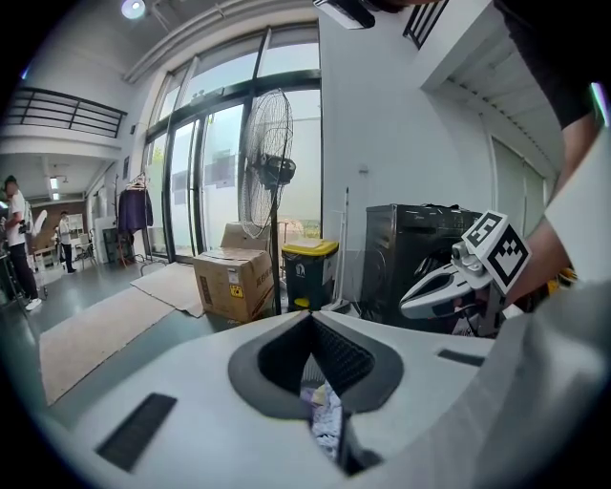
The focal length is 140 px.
Measure how much further back point [233, 133] is relative to the standing fan near [271, 172]. Report lengths in cm.
81.7 cm
At which pixel can you see a cardboard box, and how far away, in cm?
[235, 282], 85.5 cm
From the camera, how far is the yellow-lidded bin, in cm?
102.9 cm
Depth to the dark machine near [416, 264], please. Report lengths in cm.
56.0 cm
